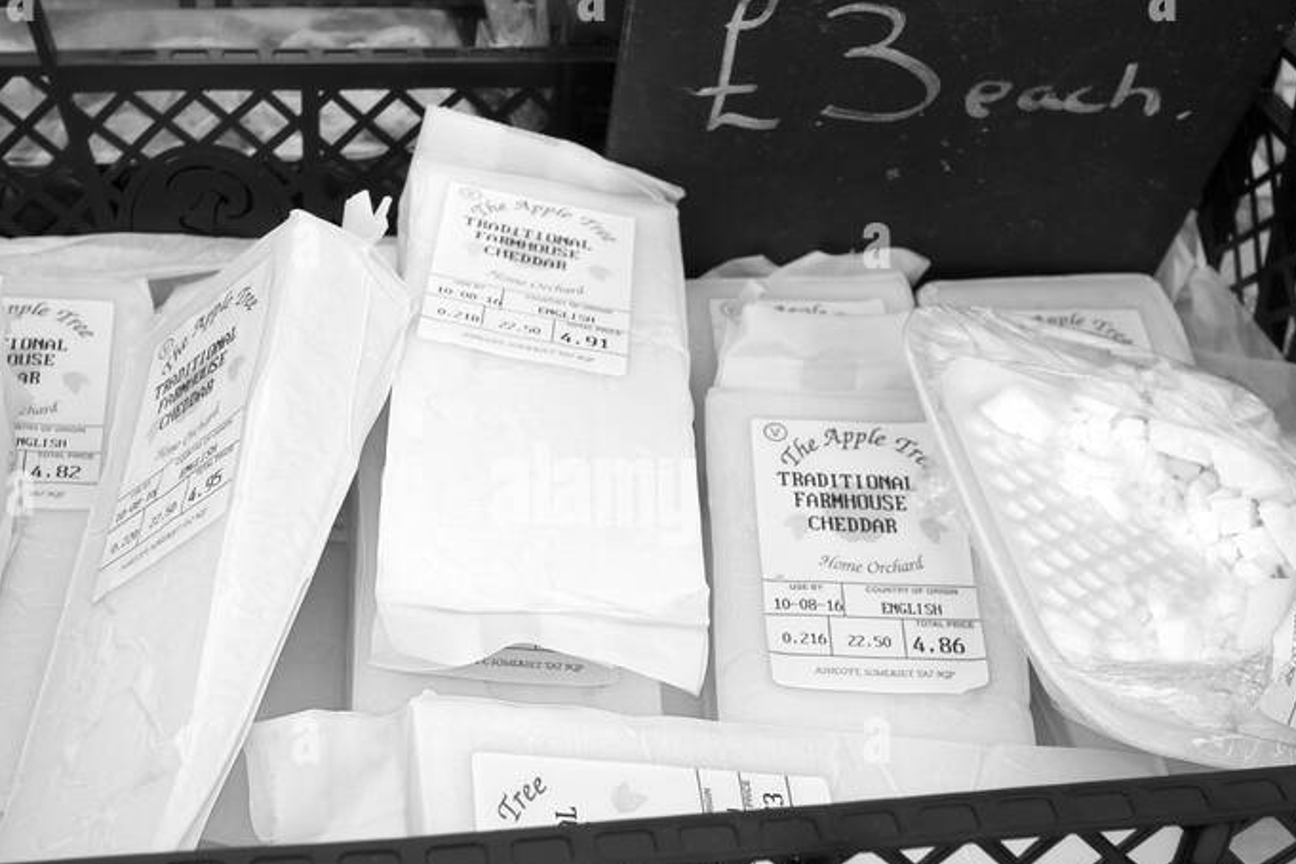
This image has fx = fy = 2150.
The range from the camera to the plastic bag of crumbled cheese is 0.512 metres.
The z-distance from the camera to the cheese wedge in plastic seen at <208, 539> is 0.487 metres.
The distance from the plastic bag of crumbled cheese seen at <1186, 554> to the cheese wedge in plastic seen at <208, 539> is 0.230 metres.
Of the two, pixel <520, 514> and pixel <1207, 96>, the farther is pixel <1207, 96>.
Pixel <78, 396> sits 0.563 metres from the camera.
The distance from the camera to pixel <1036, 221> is 0.636 metres.
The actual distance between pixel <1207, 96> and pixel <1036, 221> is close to 0.061 metres.
